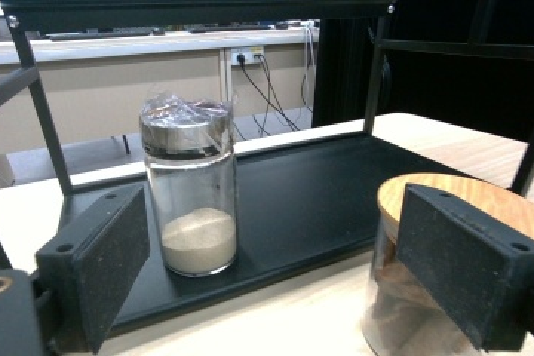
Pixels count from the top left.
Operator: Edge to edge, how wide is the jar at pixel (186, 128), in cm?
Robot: From the image, the width of the jar at pixel (186, 128) is estimated at 5.3 centimeters.
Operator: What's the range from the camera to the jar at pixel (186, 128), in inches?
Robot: The jar at pixel (186, 128) is at a depth of 6.7 inches.
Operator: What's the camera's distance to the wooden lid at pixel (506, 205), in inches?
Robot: In this image, the depth of the wooden lid at pixel (506, 205) is roughly 5.7 inches.
